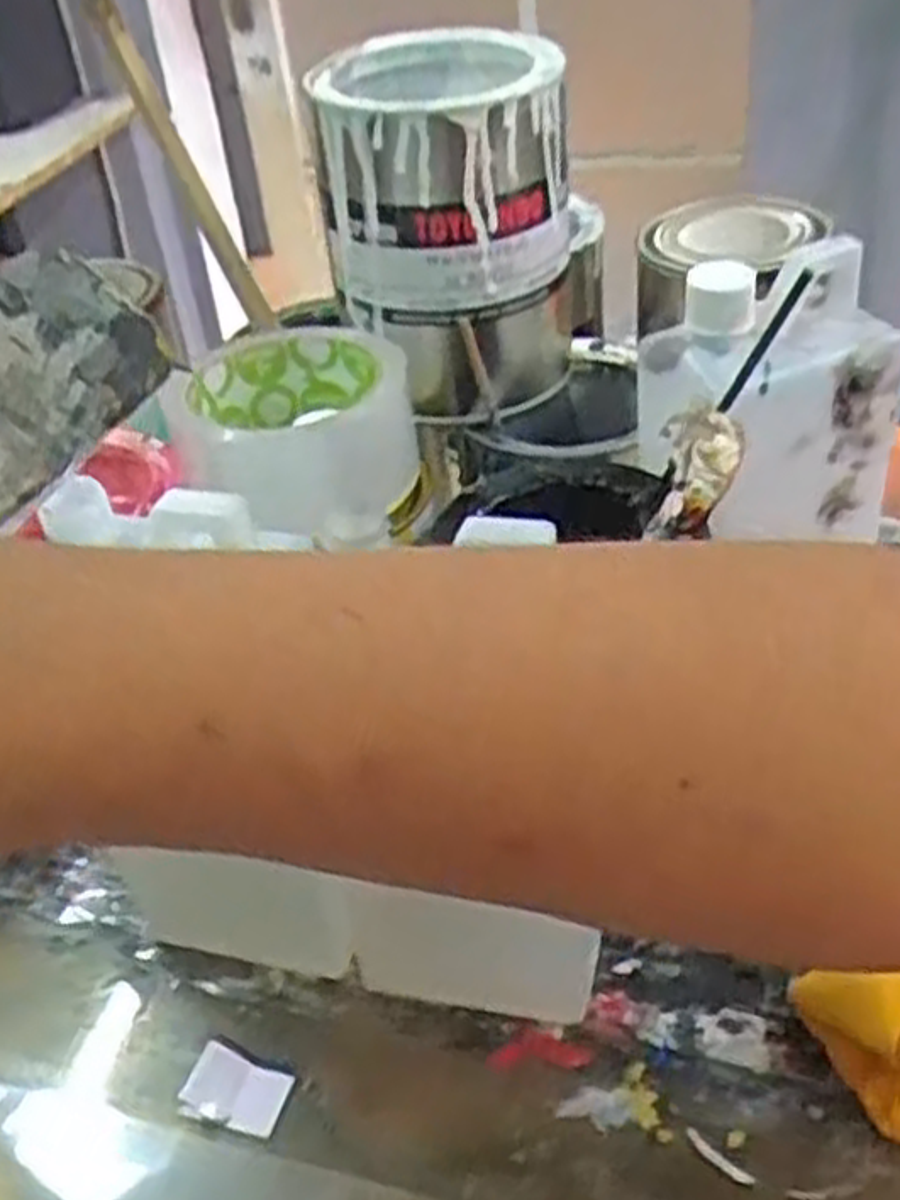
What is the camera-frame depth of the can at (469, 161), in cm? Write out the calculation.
Edges: (454, 26), (454, 313)
Real size across the line of sight ~ 12.3 cm
Size in the image = 313 - 26 = 287 px
Focal length ~ 1240 px
Depth = focal length * real size / size in the image = 1240 * 12.3 / 287 = 53.1 cm
